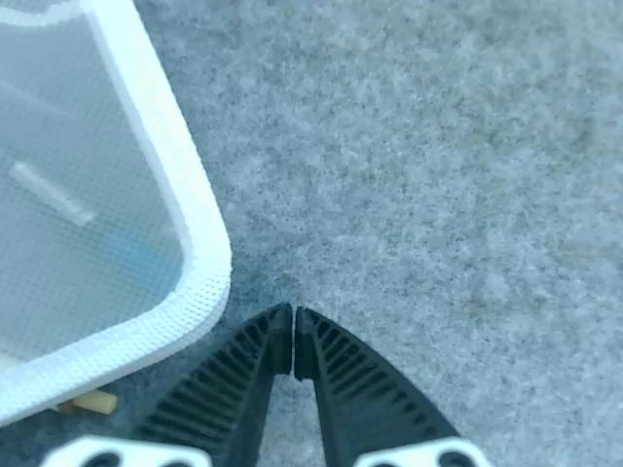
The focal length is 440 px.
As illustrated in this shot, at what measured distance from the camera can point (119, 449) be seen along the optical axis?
0.071 meters

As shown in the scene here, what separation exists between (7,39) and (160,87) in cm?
7.7

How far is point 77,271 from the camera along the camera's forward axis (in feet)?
0.430

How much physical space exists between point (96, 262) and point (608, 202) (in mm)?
160

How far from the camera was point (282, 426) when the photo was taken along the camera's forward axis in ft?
0.415

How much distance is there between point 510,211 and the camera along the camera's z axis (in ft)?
0.455

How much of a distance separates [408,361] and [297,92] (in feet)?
0.298

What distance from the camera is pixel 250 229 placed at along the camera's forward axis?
5.30 inches

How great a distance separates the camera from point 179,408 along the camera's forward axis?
0.279ft

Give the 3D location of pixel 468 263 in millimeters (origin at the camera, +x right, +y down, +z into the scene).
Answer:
(45, 9, 136)

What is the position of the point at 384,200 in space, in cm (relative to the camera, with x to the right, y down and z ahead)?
(2.0, -1.0, 13.8)

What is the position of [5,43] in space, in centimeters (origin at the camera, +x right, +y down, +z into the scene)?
(-10.2, -6.1, 14.0)

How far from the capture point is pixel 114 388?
0.127 metres

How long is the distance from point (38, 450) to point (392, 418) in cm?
10.5

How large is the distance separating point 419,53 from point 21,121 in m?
0.128

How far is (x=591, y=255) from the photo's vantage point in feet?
0.452

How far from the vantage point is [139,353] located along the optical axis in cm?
10.0
